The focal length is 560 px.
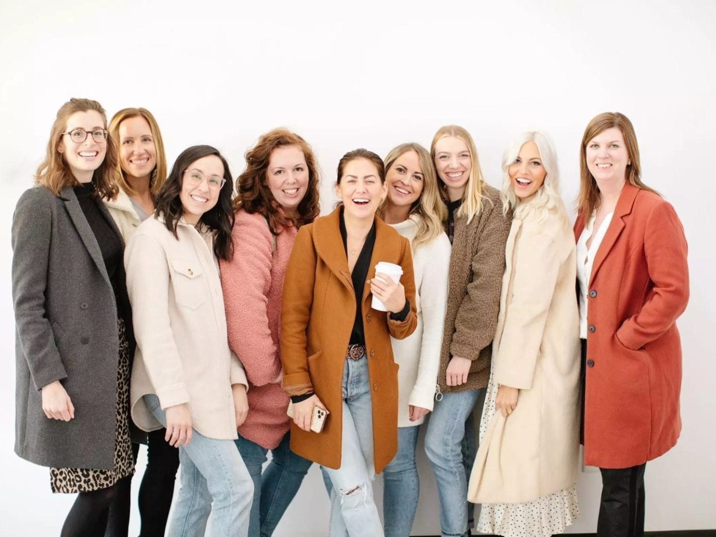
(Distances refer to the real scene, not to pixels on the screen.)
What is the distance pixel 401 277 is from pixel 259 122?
4.11 ft

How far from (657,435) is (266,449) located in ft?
5.33

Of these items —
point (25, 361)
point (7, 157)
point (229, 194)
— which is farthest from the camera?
point (7, 157)

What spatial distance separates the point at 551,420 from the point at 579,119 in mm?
1603

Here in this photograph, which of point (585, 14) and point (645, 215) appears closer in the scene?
point (645, 215)

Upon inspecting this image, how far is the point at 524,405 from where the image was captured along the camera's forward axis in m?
2.46

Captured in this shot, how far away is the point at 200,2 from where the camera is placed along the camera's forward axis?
2869mm

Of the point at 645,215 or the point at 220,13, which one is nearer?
the point at 645,215

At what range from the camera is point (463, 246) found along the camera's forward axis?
97.4 inches

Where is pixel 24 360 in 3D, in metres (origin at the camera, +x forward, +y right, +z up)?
(1.89, -1.13, -0.31)

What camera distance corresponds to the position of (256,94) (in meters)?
2.90

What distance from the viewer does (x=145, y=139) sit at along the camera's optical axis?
8.17 ft

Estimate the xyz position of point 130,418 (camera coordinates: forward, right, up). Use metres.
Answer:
(2.16, -0.88, -0.58)

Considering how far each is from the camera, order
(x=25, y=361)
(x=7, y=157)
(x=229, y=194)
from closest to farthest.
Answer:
(x=25, y=361) → (x=229, y=194) → (x=7, y=157)

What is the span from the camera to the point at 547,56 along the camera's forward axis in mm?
3003

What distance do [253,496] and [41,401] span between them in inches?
37.1

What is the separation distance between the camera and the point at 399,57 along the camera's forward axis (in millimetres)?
2948

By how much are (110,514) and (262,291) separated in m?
1.14

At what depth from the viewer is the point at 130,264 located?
1988 mm

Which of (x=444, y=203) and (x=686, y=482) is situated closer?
(x=444, y=203)

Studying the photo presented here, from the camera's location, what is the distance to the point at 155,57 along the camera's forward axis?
113 inches

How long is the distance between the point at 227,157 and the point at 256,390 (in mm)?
1252

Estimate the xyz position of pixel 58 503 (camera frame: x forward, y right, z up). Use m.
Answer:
(3.04, -1.63, -1.28)
